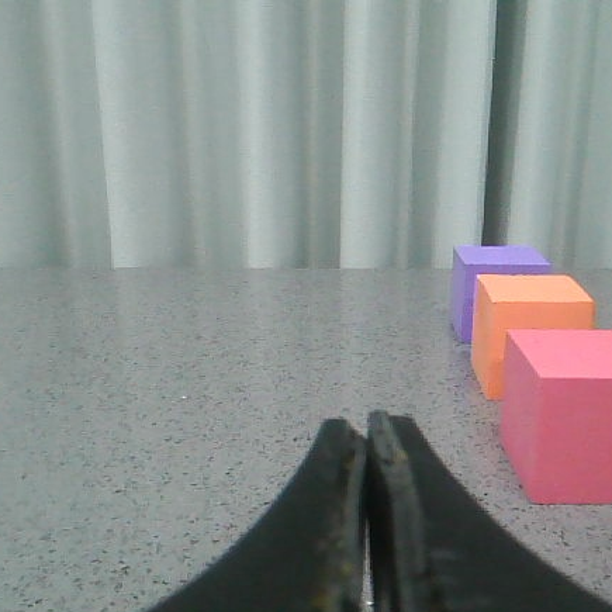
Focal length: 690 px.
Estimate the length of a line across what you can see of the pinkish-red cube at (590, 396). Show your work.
True size ≈ 8.2 cm
Edge pixels: (590, 329), (590, 502)
Apparent size = 502 − 329 = 173 px
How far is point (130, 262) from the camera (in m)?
0.709
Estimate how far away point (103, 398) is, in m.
0.404
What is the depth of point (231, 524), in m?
0.288
